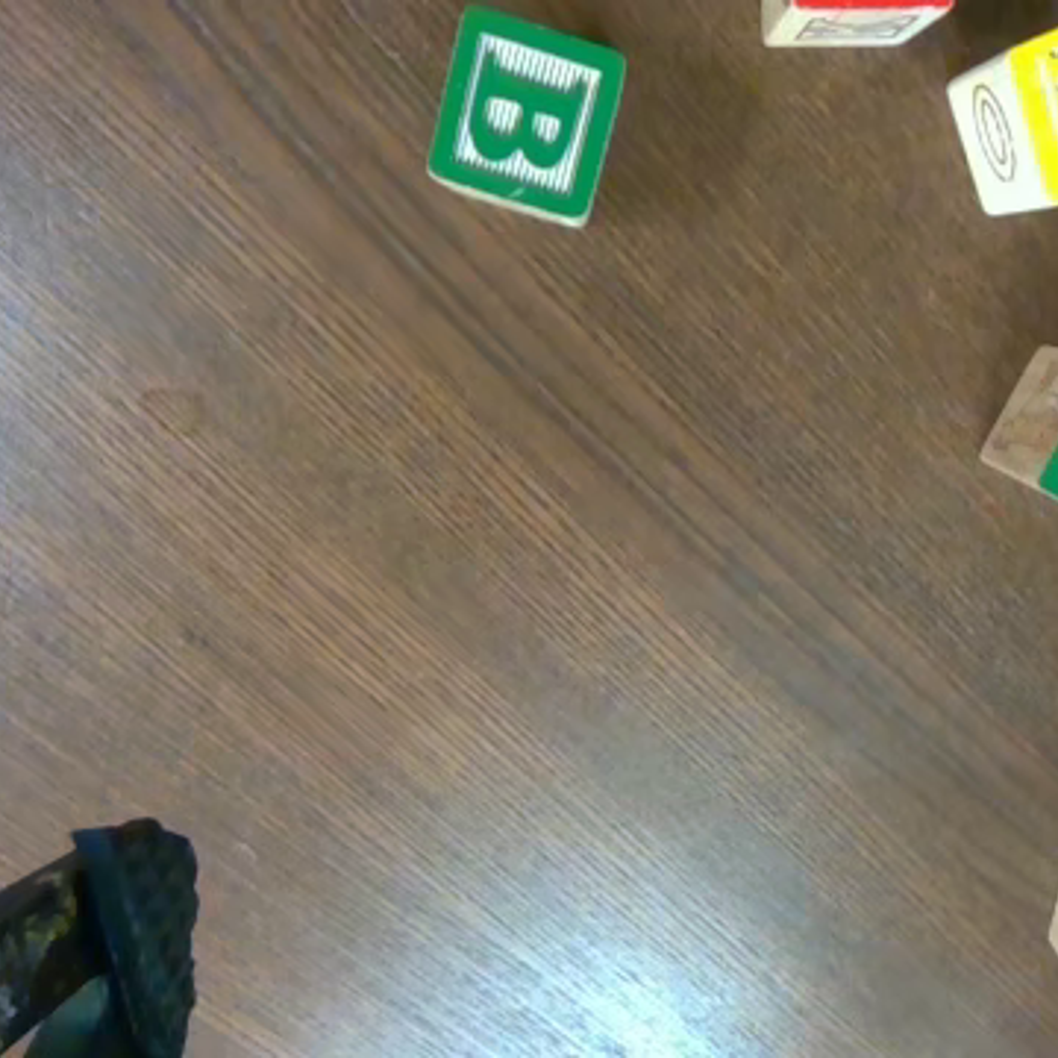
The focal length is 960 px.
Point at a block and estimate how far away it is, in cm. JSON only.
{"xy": [536, 83], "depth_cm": 17.1}
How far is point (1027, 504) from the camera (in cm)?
23.0
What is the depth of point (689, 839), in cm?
24.7
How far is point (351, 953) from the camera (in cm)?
24.9
